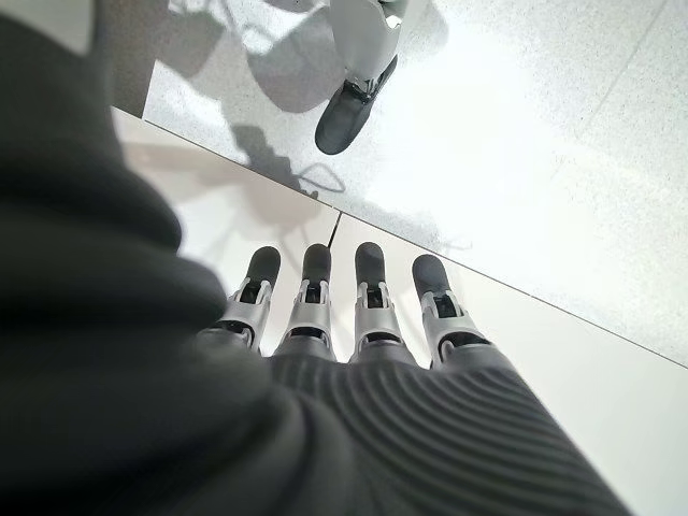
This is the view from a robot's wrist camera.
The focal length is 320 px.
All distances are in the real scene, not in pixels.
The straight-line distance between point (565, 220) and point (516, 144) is 0.160 metres.
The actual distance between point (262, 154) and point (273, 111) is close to 0.073 metres.
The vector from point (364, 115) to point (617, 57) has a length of 0.388 metres.
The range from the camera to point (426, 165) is 0.551 metres.
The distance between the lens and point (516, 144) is 0.527 metres.
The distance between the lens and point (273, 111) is 0.550 metres.
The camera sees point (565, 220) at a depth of 0.549 metres.
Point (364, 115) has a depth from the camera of 0.524 metres.
